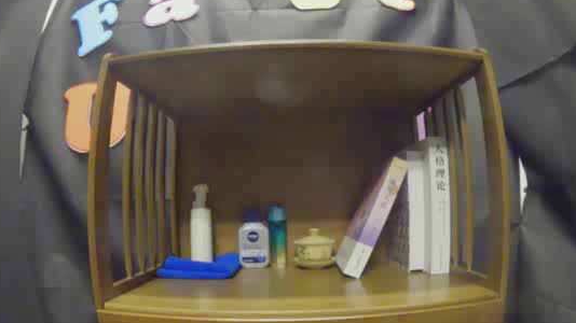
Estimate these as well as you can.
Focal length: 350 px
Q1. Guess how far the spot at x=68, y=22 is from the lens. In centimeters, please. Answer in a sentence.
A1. The z-distance from the camera to the spot at x=68, y=22 is 119.6 cm.

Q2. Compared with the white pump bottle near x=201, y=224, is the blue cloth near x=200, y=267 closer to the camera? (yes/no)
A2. yes

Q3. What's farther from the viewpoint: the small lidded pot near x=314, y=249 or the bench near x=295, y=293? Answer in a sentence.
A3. Of the two, the small lidded pot near x=314, y=249 and the bench near x=295, y=293, the farther is the small lidded pot.

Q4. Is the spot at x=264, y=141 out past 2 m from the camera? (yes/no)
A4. no

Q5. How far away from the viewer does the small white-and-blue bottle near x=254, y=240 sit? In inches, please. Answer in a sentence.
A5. The distance from the camera to the small white-and-blue bottle near x=254, y=240 is 27.8 in.

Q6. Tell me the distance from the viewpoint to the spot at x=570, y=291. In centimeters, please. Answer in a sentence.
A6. The distance from the camera to the spot at x=570, y=291 is 67.4 cm.

